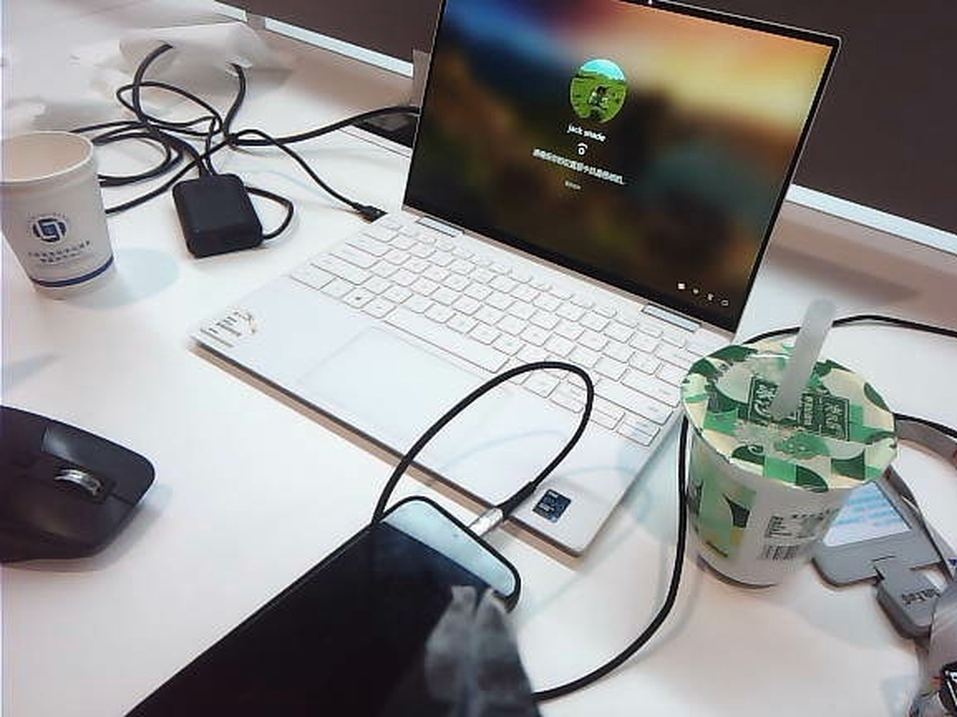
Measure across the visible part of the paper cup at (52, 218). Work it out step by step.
Real span ≈ 10.9 cm
Opposite edges: (38, 133), (66, 294)
Span in the image = √((66 − 38)² + (294 − 133)²) = 163 px
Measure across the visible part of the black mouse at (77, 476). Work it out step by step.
Real span ≈ 6.2 cm
Opposite edges: (77, 429), (77, 556)
Span in the image = 556 − 429 = 127 px
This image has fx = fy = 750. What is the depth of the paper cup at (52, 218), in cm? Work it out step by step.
Distance = focal length × real span ÷ span in the image = 750 × 10.9 ÷ 163 = 50.2 cm
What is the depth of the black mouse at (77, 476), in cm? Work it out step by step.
Distance = focal length × real span ÷ span in the image = 750 × 6.2 ÷ 127 = 36.6 cm
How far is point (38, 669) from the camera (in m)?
0.318
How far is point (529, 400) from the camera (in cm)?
45.3
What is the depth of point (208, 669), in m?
0.313
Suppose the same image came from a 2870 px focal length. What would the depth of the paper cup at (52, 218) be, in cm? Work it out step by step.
Distance = focal length × real span ÷ span in the image = 2870 × 10.9 ÷ 163 = 191.9 cm
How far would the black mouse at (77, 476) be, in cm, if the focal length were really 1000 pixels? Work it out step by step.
Distance = focal length × real span ÷ span in the image = 1000 × 6.2 ÷ 127 = 48.8 cm
